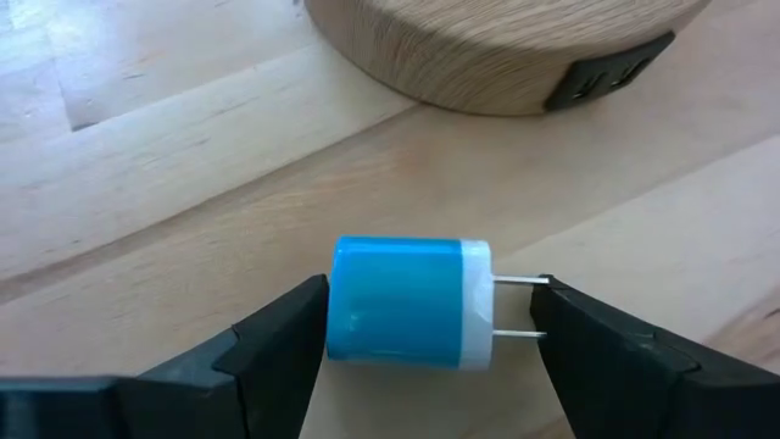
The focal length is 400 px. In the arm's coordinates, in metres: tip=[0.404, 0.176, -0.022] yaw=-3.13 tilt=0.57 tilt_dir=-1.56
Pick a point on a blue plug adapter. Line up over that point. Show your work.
Blue plug adapter: pixel (408, 303)
Where the gripper would land: (430, 292)
Gap right in the image ≈ -0.006 m
Gap up in the image ≈ -0.004 m
Image right, in the arm's axes = (cos(yaw), sin(yaw)) = (cos(-3.13), sin(-3.13)) = (-1.000, -0.012)
Image up, in the arm's axes = (-sin(yaw), cos(yaw)) = (0.012, -1.000)
Move = gap right × image right + gap up × image up = -0.006 × (-1.000, -0.012) + (-0.004) × (0.012, -1.000) = (0.006, 0.004) m
Target = tip + move = (0.404, 0.176) + (0.006, 0.004) = (0.410, 0.180) m
Distance to move = √(0.006² + 0.004²) = 0.007 m
Already lined up (within 0.02 m)? 0.007 < 0.02, so yes
